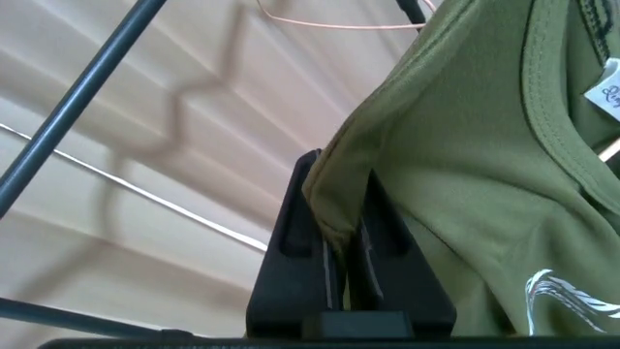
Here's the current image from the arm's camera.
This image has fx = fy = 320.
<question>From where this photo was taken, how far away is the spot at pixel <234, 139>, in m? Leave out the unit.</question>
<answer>0.657</answer>
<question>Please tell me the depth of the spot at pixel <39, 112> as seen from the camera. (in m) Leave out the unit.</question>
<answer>0.447</answer>
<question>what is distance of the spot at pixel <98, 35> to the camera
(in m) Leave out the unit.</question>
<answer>0.480</answer>
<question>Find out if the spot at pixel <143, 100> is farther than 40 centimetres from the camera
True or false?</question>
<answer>true</answer>
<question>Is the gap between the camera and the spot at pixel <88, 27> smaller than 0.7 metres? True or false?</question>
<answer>true</answer>
